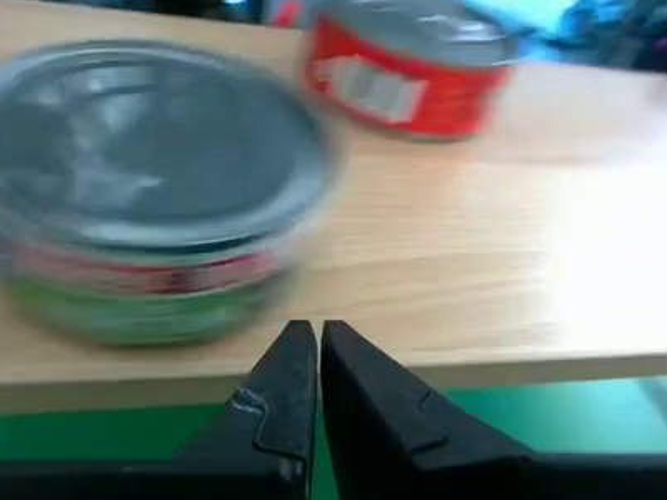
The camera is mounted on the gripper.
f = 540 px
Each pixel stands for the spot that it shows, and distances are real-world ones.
direct distance the point at 421,37–the point at 566,437:
0.254 m
farthest of the point at 421,37 and the point at 130,395:
the point at 421,37
depth excess of the point at 359,152 over the point at 285,430:
0.142 m
the point at 339,214 camera distance:
0.174 m
the point at 177,135 compared to the point at 566,437, nearer:
the point at 177,135
